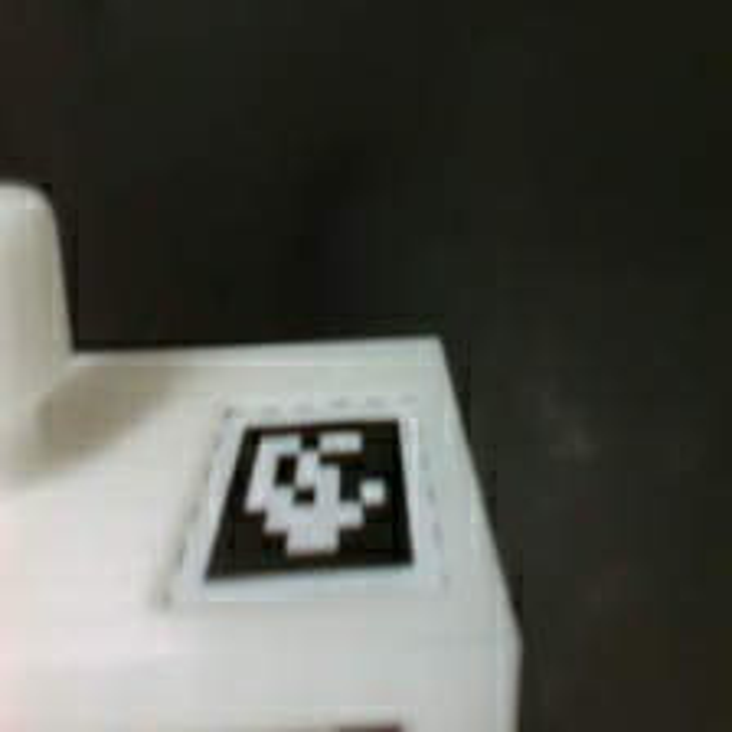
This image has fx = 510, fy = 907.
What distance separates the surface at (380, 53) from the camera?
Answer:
The surface at (380, 53) lies at roughly 115 millimeters from the camera.
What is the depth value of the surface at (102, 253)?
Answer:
The depth of the surface at (102, 253) is 124 millimeters.
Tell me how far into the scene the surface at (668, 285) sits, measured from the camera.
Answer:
In this image, the depth of the surface at (668, 285) is roughly 128 millimeters.
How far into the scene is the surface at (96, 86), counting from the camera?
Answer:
From where the picture was taken, the surface at (96, 86) is about 116 millimeters away.
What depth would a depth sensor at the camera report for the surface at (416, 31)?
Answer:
The distance between the camera and the surface at (416, 31) comes out to 114 millimeters.
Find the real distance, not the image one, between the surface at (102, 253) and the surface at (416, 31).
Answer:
Taking depth into account, the surface at (102, 253) and the surface at (416, 31) are 80 millimeters apart.
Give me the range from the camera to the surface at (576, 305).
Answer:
The distance between the lens and the surface at (576, 305) is 128 millimeters.
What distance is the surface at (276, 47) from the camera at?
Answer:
The depth of the surface at (276, 47) is 115 millimeters.
